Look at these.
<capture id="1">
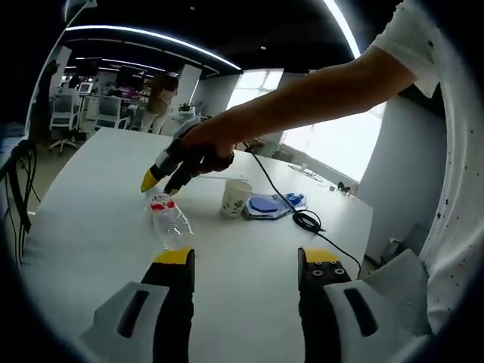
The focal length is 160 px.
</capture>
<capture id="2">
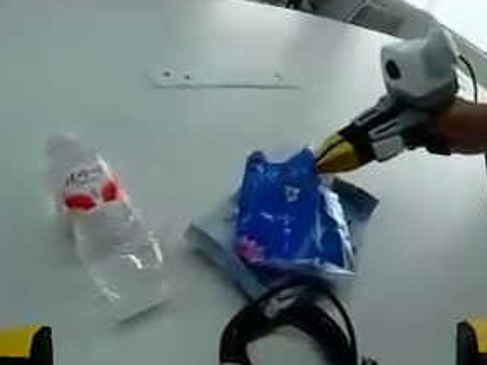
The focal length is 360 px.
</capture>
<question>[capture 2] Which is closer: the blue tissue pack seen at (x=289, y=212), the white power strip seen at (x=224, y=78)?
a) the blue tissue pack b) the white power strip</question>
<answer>a</answer>
